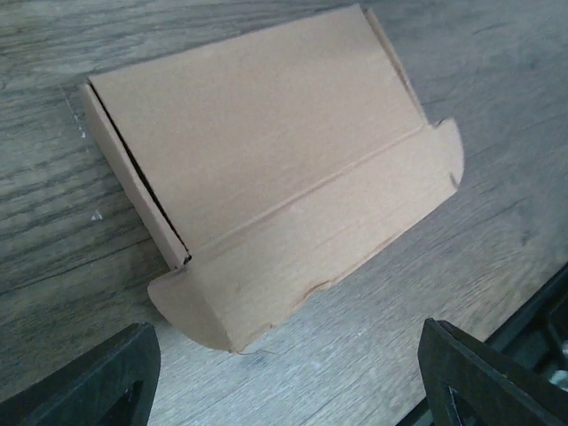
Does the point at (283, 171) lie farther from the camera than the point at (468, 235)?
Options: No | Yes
No
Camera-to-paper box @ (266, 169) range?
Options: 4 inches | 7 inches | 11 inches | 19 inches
7 inches
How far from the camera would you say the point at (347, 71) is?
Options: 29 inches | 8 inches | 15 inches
8 inches
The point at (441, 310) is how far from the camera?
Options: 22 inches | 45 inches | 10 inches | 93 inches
10 inches
